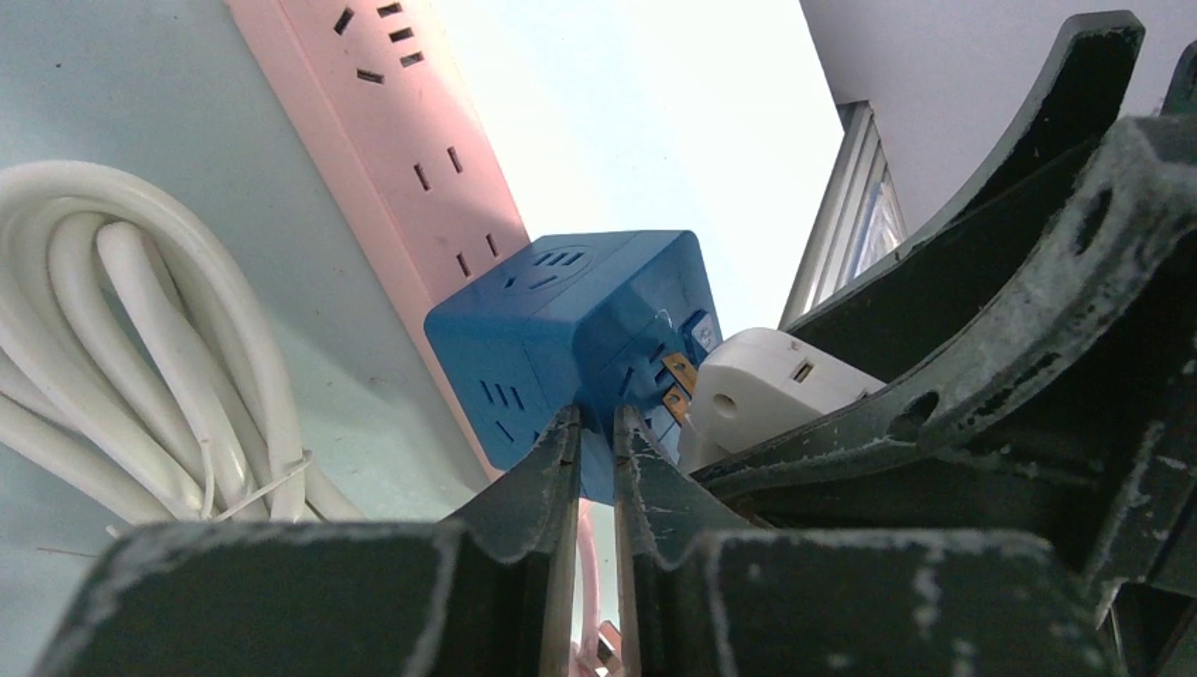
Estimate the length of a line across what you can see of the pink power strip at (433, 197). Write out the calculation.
Real size ≈ 4.7 cm
Edges: (359, 239), (496, 163)
Size in the image = sqrt((496 - 359)^2 + (239 - 163)^2) = 157 px
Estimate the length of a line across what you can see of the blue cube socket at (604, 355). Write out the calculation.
Real size ≈ 8.0 cm
Edges: (472, 423), (712, 300)
Size in the image = sqrt((712 - 472)^2 + (423 - 300)^2) = 270 px
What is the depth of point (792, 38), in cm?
40.4
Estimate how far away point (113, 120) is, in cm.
14.0
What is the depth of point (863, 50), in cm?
48.2
